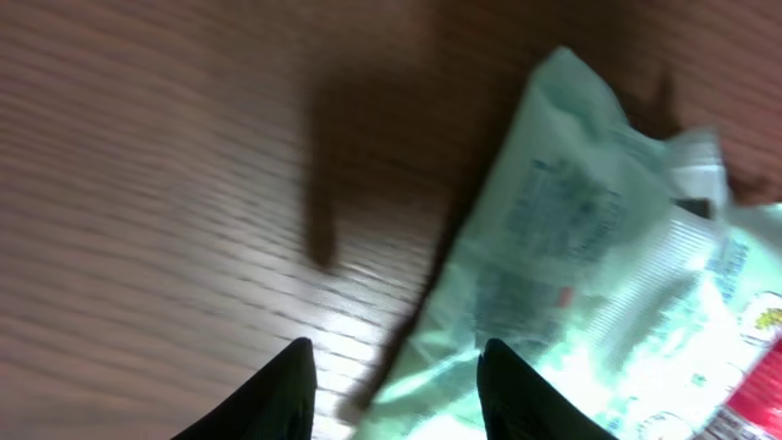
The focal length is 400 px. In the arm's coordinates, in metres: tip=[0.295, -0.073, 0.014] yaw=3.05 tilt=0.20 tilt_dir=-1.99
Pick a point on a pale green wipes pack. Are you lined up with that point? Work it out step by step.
Pale green wipes pack: pixel (590, 275)
Going straight down, the gripper lands at: (385, 310)
Offset right in the picture ~ 0.047 m
Offset up in the picture ~ 0.020 m
Picture right, in the arm's axes = (cos(yaw), sin(yaw)) = (cos(3.05), sin(3.05)) = (-0.996, 0.091)
Picture up, in the arm's axes = (-sin(yaw), cos(yaw)) = (-0.091, -0.996)
Move = offset right * picture right + offset up * picture up = 0.047 * (-0.996, 0.091) + 0.020 * (-0.091, -0.996) = (-0.049, -0.016) m
New position = tip + move = (0.295, -0.073) + (-0.049, -0.016) = (0.246, -0.089) m
Length of the move = sqrt((-0.049)**2 + (-0.016)**2) = 0.052 m
Lined up (within 0.02 m)? 0.052 >= 0.02, so no
